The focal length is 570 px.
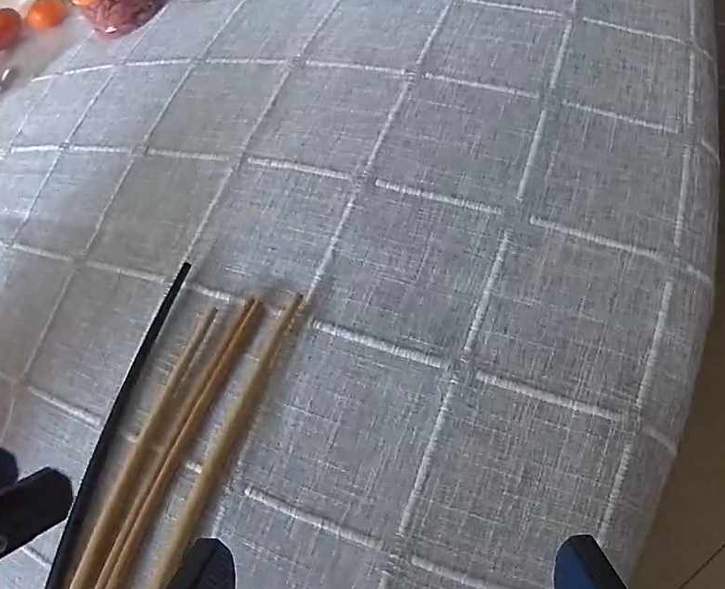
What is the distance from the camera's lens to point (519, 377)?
20.4 cm

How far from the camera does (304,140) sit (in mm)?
275

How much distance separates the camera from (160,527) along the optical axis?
20.8 cm

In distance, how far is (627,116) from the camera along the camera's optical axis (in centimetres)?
24.4

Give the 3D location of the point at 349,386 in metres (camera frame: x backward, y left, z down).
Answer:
(-0.217, 0.005, 0.035)

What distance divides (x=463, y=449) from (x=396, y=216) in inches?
4.10

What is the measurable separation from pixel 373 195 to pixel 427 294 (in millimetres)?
55

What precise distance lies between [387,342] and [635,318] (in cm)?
9.9

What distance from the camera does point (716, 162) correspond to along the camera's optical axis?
23.3cm

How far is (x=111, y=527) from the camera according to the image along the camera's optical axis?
209 mm

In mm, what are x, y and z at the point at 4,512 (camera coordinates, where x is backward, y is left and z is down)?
(-133, 106, 58)

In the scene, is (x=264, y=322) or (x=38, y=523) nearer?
(x=38, y=523)

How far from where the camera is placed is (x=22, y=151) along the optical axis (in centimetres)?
33.9

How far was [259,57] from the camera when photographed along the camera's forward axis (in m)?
0.314

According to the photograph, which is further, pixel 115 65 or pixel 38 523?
pixel 115 65

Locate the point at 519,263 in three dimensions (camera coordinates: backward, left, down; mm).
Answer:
(-224, -63, -14)

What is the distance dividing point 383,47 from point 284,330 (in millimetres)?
170

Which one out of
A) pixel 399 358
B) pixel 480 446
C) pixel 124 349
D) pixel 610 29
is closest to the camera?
pixel 480 446

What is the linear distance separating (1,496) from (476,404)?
165mm

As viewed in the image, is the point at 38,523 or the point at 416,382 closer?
the point at 38,523

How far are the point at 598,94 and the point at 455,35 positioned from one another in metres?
0.085

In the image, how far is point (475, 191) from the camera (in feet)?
0.797

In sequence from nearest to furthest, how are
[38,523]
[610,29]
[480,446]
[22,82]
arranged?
[38,523], [480,446], [610,29], [22,82]
